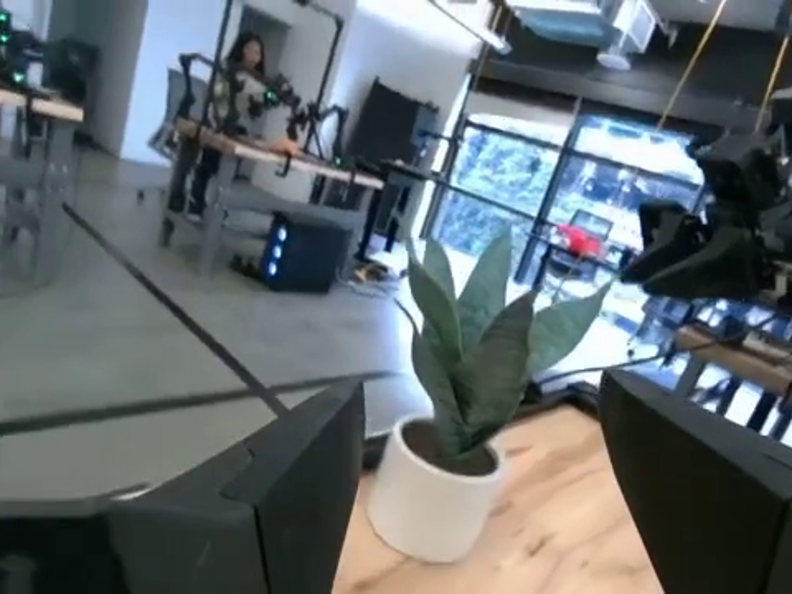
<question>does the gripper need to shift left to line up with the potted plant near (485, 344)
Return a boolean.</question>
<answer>False</answer>
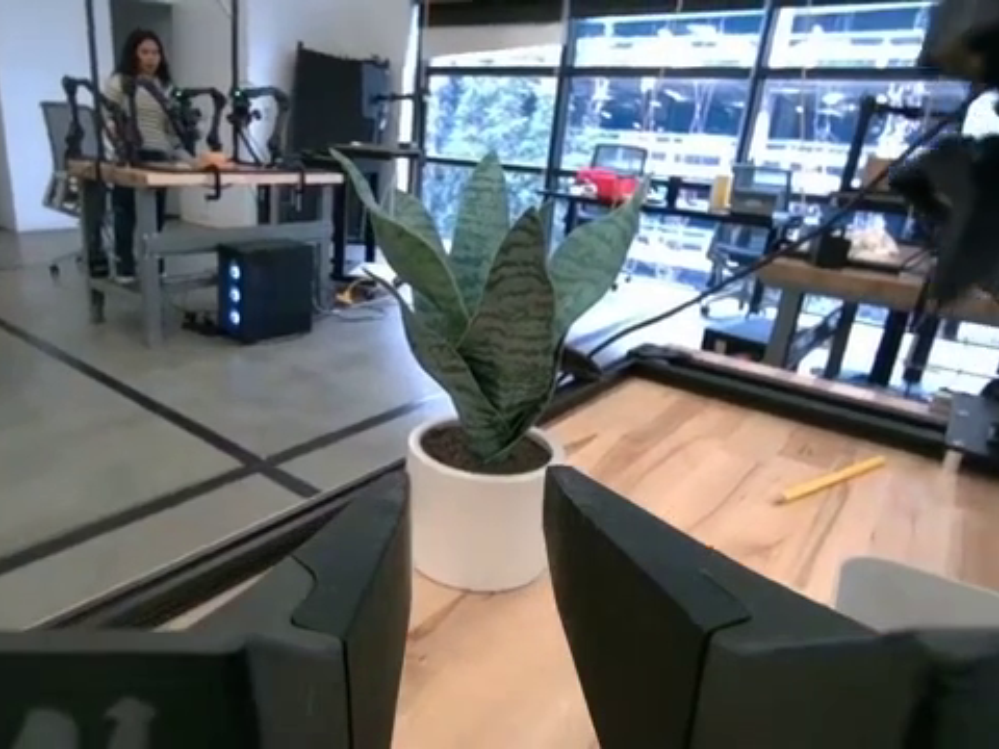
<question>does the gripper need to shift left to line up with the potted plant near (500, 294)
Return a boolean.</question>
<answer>False</answer>
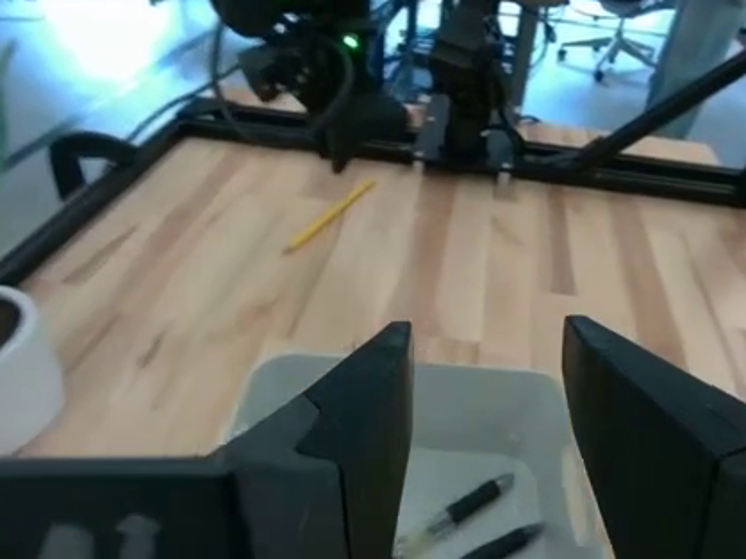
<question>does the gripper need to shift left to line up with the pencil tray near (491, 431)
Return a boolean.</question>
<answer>False</answer>
